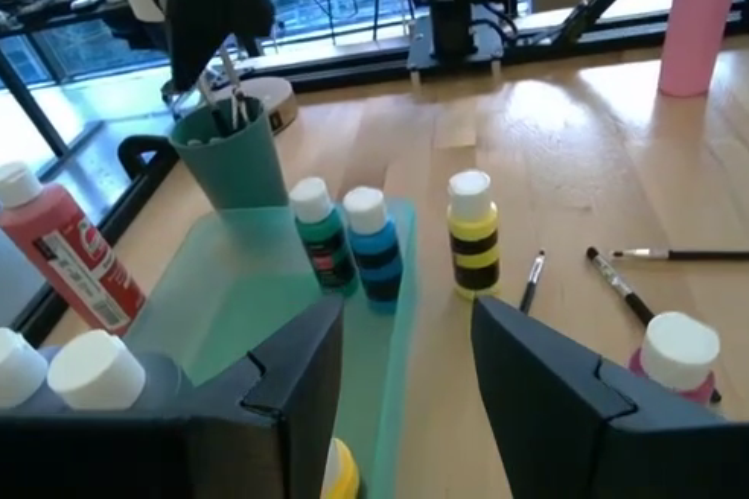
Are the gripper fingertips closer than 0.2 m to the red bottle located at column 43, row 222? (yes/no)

No

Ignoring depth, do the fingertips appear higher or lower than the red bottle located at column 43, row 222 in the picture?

Lower

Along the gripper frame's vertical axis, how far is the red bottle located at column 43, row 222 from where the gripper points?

0.055 m down

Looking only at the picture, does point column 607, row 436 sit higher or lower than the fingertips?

Lower

